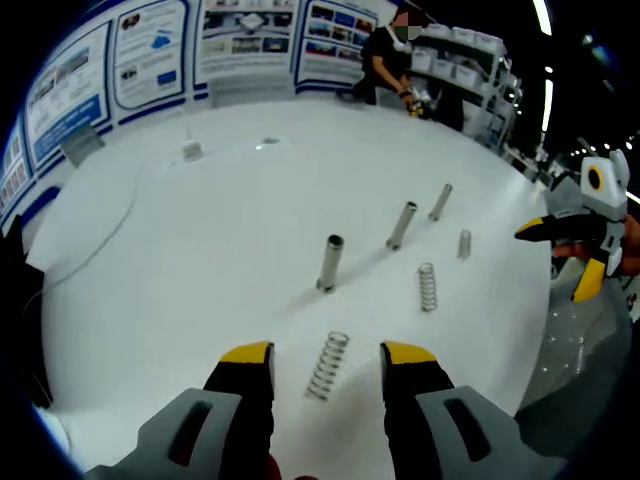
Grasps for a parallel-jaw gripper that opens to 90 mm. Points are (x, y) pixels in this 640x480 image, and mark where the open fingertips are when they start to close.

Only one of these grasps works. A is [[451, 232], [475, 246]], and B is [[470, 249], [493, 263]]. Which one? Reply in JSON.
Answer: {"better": "A", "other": "misses"}

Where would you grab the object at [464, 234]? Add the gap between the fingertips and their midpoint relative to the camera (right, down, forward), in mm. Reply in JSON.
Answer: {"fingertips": [[452, 240], [473, 251]], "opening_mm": 38, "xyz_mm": [194, 1, 250]}

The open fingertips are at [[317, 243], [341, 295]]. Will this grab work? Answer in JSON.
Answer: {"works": true}

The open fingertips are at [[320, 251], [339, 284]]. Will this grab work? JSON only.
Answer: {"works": true}

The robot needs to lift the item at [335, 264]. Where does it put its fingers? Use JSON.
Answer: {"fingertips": [[308, 261], [351, 272]]}

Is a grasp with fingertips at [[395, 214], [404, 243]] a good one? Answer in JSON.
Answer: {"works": true}

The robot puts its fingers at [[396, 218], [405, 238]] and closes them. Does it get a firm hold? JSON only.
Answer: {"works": true}

